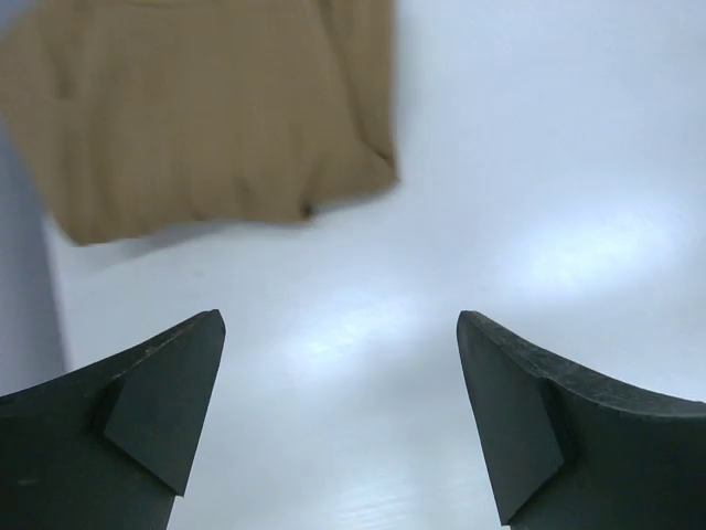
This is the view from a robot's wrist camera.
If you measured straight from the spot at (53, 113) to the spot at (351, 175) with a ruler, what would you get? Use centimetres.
25.9cm.
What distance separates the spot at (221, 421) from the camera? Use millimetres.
366mm.
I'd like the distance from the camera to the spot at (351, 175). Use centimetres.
35.0cm.
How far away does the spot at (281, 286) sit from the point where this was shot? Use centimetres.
37.3cm.
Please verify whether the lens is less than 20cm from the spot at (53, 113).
No.
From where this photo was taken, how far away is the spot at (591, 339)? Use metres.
0.336m.
